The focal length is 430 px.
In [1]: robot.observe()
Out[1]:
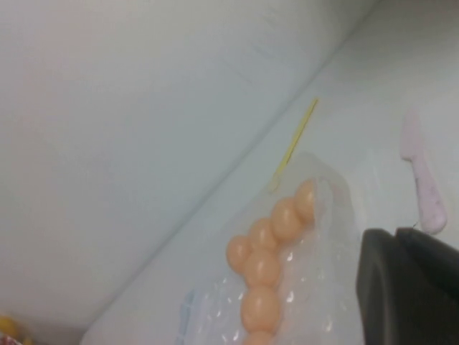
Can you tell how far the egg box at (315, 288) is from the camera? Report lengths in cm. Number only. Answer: 43.2
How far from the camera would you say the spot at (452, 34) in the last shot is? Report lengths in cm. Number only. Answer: 46.6
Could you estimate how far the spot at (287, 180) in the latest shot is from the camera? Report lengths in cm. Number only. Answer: 63.0
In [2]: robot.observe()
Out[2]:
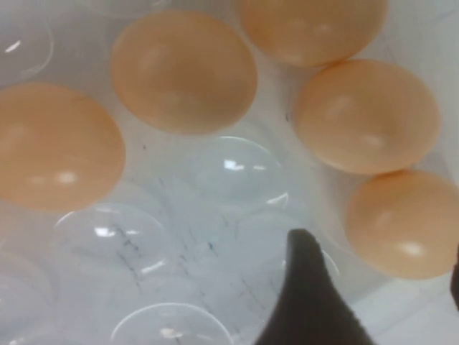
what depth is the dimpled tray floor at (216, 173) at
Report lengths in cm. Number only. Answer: 18.2
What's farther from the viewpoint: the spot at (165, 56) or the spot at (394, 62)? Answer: spot at (394, 62)
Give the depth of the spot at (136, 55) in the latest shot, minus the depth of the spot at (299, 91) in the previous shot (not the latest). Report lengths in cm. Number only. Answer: -60.1
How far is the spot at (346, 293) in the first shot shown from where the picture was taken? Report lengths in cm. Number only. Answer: 39.5
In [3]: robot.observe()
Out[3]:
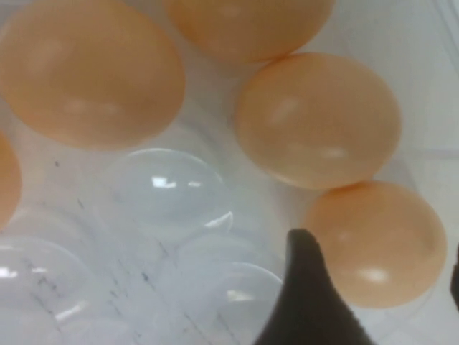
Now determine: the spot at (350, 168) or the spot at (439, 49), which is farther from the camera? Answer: spot at (439, 49)
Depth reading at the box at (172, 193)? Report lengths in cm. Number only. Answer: 15.6
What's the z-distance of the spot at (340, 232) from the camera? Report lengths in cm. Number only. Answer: 13.4
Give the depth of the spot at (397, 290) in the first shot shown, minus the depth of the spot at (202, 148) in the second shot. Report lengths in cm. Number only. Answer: -9.9
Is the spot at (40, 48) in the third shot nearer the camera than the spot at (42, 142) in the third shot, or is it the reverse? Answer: spot at (40, 48) in the third shot
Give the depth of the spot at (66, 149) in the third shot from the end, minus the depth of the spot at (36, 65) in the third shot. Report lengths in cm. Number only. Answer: 62.1
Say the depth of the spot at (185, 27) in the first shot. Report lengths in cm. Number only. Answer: 64.6
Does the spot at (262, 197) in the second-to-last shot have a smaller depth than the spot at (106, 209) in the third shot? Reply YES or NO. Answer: NO
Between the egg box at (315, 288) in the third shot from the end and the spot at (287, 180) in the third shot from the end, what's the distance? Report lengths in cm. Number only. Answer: 22.5
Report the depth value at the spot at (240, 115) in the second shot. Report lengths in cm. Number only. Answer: 15.5
